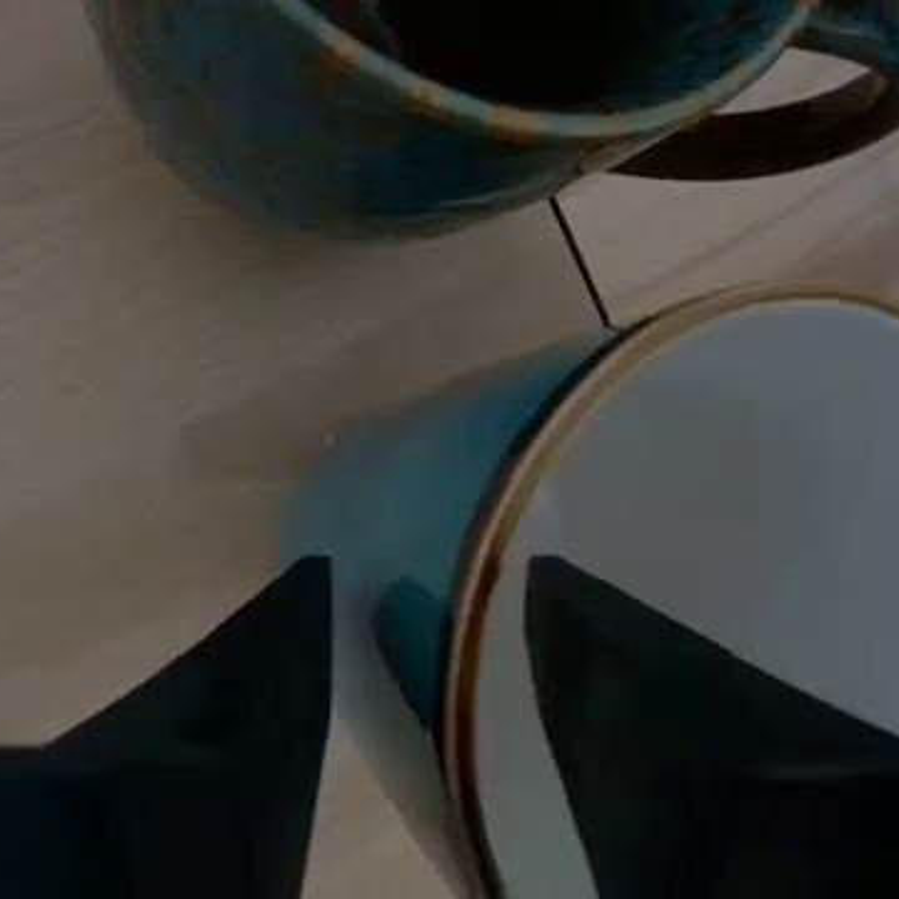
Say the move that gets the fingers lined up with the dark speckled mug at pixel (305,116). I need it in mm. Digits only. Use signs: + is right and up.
[-17, 61]

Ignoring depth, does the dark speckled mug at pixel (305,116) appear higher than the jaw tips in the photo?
yes

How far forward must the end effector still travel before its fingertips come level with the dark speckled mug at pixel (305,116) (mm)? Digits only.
5

